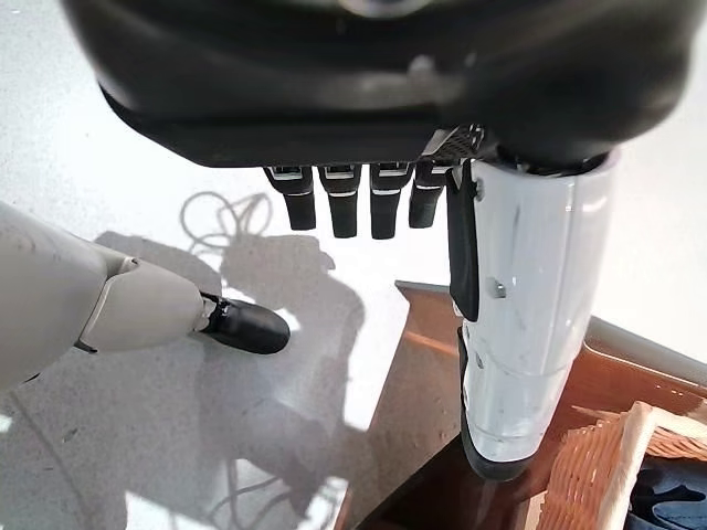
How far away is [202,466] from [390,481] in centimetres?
22.9

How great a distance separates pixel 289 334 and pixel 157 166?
265mm

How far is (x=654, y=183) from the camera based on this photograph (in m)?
0.711

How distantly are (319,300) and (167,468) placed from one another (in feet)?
0.817

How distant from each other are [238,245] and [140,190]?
130 millimetres

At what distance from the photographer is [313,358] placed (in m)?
0.456

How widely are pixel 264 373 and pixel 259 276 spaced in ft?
0.394

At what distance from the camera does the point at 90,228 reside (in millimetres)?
407

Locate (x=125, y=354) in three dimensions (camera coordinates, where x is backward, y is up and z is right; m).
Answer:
(-0.398, -0.107, -0.266)

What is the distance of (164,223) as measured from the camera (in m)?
0.431

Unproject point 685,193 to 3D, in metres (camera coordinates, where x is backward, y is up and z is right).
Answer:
(-0.736, 0.136, 0.672)

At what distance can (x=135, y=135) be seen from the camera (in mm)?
440

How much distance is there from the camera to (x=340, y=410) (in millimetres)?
454

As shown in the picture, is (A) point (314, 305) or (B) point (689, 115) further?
(B) point (689, 115)

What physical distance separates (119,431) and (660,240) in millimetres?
920

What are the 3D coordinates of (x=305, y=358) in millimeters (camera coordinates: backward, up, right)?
(-453, -127, -73)

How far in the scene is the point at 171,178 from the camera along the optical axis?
0.443m

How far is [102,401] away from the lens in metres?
0.384

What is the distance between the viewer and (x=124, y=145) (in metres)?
0.433

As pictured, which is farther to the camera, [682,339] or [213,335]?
[682,339]

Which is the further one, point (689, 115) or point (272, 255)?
point (689, 115)
